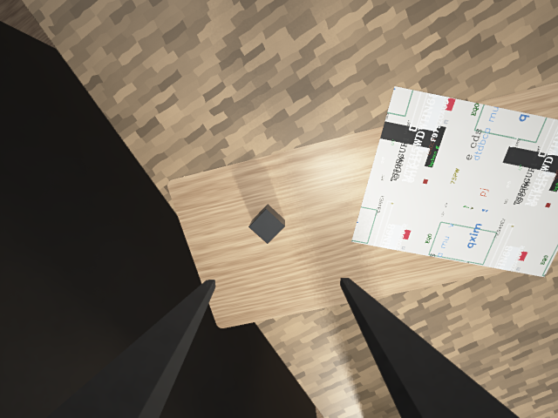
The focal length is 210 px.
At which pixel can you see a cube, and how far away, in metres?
[267,224], 0.271 metres

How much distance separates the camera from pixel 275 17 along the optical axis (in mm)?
251

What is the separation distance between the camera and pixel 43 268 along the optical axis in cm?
24.7

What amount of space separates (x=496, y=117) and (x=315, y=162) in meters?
0.24

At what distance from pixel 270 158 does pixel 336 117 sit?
10.0 centimetres

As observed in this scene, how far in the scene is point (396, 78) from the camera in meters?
0.26

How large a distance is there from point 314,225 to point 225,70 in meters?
0.23

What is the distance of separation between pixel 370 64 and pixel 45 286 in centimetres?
46.2

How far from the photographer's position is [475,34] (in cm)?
25.2

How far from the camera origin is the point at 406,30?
0.827 feet

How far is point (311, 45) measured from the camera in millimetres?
257

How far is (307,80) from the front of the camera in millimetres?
265

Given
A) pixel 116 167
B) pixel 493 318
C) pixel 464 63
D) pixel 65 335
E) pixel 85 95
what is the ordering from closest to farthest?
pixel 65 335
pixel 464 63
pixel 493 318
pixel 116 167
pixel 85 95

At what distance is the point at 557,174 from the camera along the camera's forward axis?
0.28 metres

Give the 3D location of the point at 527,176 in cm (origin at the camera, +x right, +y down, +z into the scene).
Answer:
(33.5, -4.4, 28.6)

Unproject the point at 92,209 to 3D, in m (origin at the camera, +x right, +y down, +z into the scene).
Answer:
(-0.302, 0.001, 0.344)

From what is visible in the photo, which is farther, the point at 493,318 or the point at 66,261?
the point at 493,318

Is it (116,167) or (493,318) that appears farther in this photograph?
(116,167)
